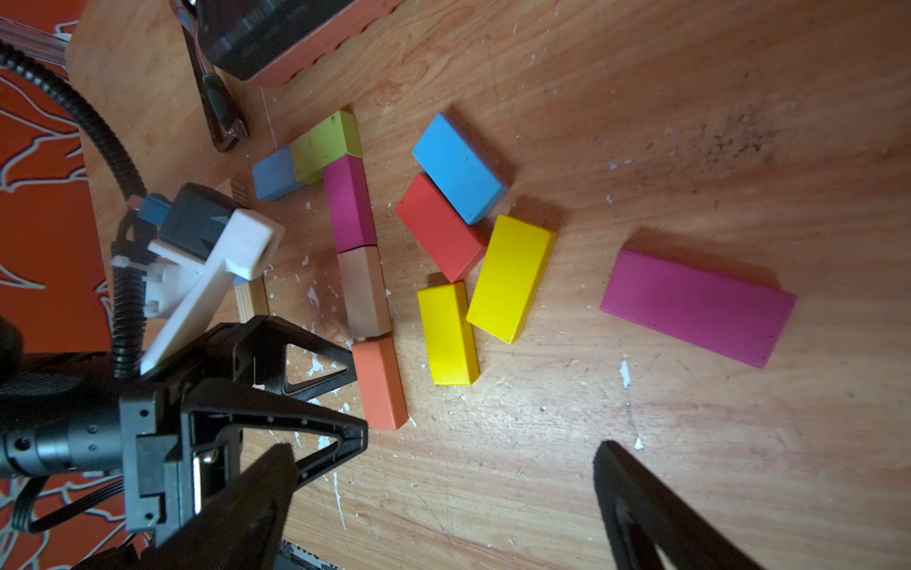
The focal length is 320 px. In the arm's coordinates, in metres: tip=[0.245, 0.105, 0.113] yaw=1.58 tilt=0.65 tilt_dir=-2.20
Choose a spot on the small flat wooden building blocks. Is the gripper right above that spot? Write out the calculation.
Small flat wooden building blocks: pixel (509, 279)
Where the gripper would land: (542, 358)
Error right in the image ≈ -0.015 m
Error up in the image ≈ 0.043 m
Image right, in the arm's axes = (cos(yaw), sin(yaw)) = (cos(1.58), sin(1.58)) = (-0.009, 1.000)
Image up, in the arm's axes = (-sin(yaw), cos(yaw)) = (-1.000, -0.009)
Move = error right × image right + error up × image up = -0.015 × (-0.009, 1.000) + 0.043 × (-1.000, -0.009) = (-0.043, -0.015) m
New position = tip + move = (0.245, 0.105) + (-0.043, -0.015) = (0.202, 0.090) m
Distance to move = √((-0.043)² + (-0.015)²) = 0.046 m
Lined up (within 0.02 m)? 0.046 ≥ 0.02, so no
